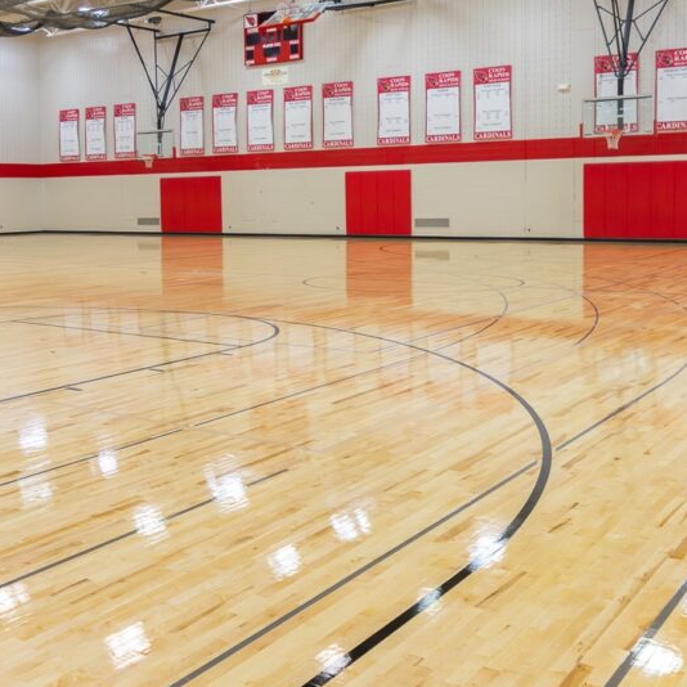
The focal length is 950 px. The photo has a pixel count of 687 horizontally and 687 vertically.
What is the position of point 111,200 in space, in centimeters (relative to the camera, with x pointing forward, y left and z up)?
(2604, 652, 402)

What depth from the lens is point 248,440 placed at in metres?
4.49

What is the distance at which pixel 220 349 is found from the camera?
6.98 meters

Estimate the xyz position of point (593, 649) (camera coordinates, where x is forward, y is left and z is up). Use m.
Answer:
(2.57, -0.61, -0.76)

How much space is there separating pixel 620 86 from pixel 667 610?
57.0ft

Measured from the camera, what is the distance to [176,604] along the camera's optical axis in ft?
8.96

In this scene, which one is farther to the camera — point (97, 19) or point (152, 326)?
point (97, 19)

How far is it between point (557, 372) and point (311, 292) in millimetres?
5055

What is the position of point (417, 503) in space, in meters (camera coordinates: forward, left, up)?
(3.63, -0.26, -0.58)

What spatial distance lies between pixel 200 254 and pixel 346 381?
1228 centimetres

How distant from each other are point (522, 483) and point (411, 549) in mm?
868

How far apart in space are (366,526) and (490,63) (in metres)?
18.2

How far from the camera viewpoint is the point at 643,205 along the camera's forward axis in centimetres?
1919

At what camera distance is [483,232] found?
20.7 m

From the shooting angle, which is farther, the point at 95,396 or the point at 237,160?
the point at 237,160

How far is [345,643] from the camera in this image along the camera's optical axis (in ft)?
8.31

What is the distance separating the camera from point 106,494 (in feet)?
12.0

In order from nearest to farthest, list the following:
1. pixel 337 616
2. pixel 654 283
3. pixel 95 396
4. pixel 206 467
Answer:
1. pixel 337 616
2. pixel 206 467
3. pixel 95 396
4. pixel 654 283

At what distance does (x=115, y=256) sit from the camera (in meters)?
17.3

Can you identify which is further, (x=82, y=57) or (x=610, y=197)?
(x=82, y=57)

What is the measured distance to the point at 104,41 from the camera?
25355mm

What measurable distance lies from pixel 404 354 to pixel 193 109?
62.0 feet

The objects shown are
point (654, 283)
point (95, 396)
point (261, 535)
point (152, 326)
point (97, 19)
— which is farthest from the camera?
point (97, 19)
